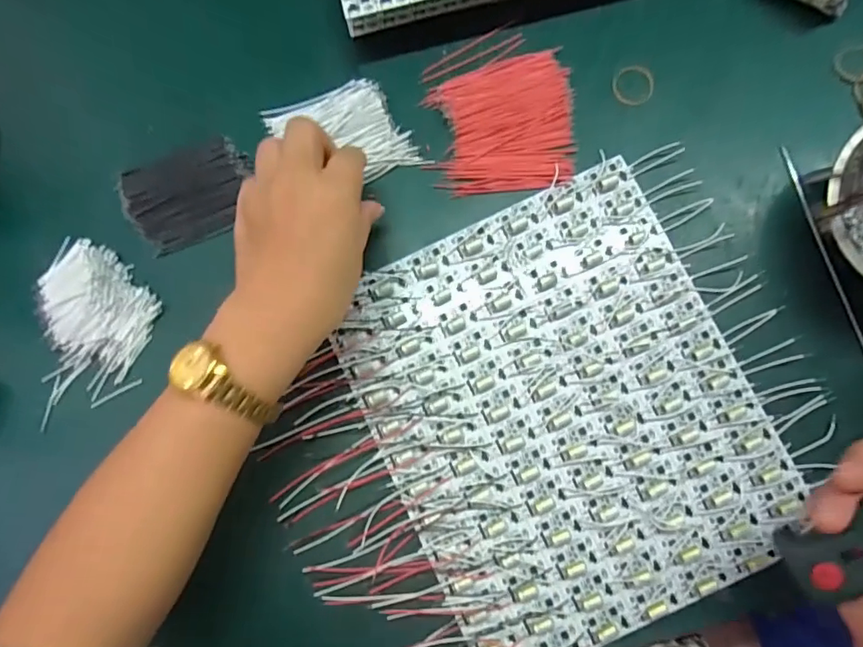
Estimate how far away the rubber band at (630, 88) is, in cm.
35.9
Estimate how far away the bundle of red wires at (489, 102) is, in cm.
35.4
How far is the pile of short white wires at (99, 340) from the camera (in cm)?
34.9
